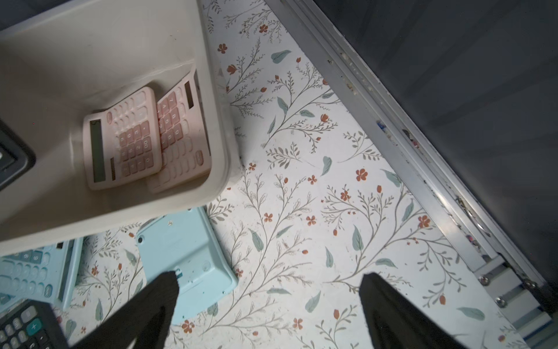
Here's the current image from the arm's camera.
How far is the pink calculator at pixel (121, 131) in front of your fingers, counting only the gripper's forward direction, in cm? 23.2 centimeters
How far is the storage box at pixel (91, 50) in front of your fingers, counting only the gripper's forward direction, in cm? 20.8 centimeters
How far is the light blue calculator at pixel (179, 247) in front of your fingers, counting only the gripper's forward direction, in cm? 14.9 centimeters
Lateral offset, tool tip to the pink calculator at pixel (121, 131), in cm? left: 23.4 centimeters
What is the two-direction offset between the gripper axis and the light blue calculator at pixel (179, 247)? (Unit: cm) left: 13.8 centimeters, then down: 13.8 centimeters
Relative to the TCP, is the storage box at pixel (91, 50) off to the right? no
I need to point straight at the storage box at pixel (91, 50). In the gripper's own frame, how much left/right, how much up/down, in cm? left: 21.9 centimeters, then up: 10.4 centimeters
